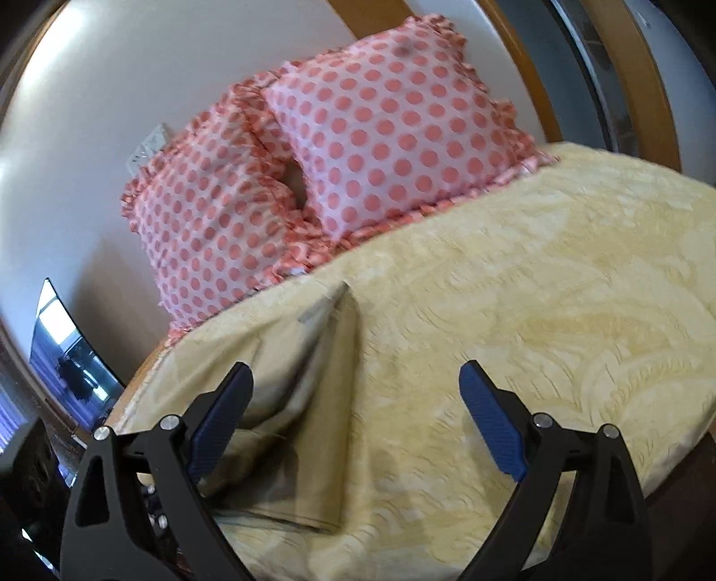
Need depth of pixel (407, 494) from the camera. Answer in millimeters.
102 mm
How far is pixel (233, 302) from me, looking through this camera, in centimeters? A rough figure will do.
54 cm
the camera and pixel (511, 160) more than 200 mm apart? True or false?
true
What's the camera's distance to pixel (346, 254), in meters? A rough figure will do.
0.43 m
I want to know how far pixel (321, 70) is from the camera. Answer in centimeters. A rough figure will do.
38 cm
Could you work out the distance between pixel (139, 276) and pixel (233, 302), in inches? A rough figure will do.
19 in
